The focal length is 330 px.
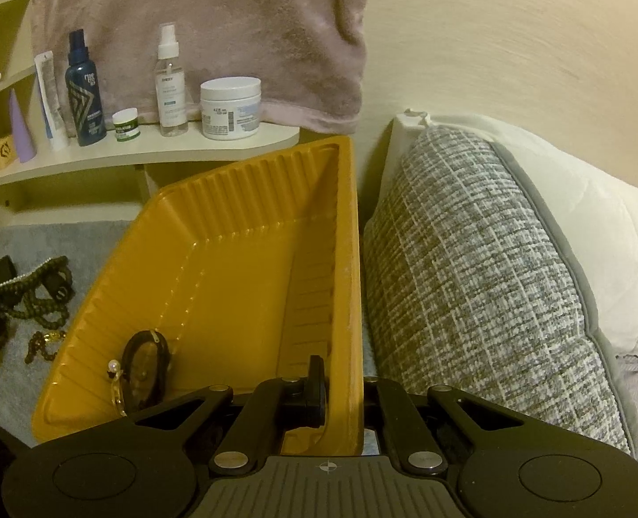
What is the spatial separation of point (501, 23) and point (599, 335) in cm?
37.8

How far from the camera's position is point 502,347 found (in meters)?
0.158

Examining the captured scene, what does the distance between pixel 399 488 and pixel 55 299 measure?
0.335 meters

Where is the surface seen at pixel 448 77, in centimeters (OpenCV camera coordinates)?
(16.0, -23.2, 34.9)

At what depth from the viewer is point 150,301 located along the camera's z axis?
0.821ft

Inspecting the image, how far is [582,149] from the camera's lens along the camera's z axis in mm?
388

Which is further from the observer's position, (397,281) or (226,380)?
(397,281)

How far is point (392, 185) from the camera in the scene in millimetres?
285

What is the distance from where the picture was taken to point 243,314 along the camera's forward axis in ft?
0.771

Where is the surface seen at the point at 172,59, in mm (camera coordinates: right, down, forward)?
(-147, -202, 266)

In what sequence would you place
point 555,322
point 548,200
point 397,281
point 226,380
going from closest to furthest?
point 555,322
point 226,380
point 397,281
point 548,200

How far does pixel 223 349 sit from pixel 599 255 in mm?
388

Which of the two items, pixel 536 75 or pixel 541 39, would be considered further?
pixel 536 75

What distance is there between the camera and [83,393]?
5.87 inches

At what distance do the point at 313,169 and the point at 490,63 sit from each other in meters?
0.286

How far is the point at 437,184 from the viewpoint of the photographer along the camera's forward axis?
0.227 m

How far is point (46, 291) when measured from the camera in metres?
0.259

